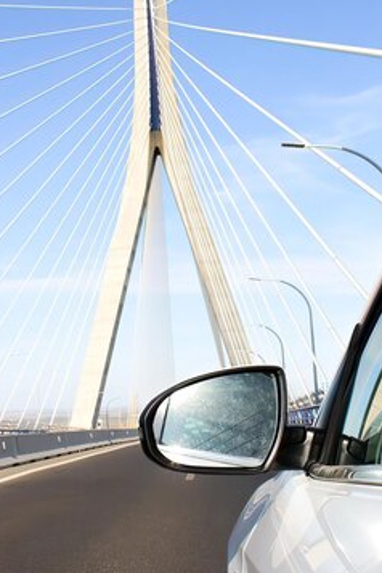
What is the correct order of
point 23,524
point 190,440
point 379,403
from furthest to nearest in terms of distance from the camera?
point 23,524 > point 190,440 > point 379,403

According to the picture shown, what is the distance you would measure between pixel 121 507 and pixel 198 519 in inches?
63.9

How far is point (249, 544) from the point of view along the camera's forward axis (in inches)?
110

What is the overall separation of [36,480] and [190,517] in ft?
22.6

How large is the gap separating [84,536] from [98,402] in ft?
108

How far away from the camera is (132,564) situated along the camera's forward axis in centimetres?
832

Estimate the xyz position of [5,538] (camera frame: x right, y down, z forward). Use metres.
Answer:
(-1.64, 2.22, 9.73)

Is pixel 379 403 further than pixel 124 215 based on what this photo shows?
No

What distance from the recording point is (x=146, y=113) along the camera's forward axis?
3864cm

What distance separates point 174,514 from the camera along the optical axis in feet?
40.3

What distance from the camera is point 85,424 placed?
140 feet

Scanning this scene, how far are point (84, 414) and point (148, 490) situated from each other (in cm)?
2667

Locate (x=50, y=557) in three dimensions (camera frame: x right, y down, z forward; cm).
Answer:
(-109, 210, 853)

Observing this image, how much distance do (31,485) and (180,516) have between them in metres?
5.44

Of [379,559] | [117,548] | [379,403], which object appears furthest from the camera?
[117,548]

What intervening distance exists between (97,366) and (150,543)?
31.2 meters

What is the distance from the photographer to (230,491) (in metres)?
15.5

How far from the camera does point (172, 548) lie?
9.25 metres

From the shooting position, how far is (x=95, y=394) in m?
41.2

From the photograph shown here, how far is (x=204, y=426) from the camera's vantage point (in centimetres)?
323

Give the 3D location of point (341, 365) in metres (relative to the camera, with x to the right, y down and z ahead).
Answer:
(0.38, 0.20, 2.78)

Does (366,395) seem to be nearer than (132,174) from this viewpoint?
Yes

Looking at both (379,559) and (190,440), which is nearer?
(379,559)
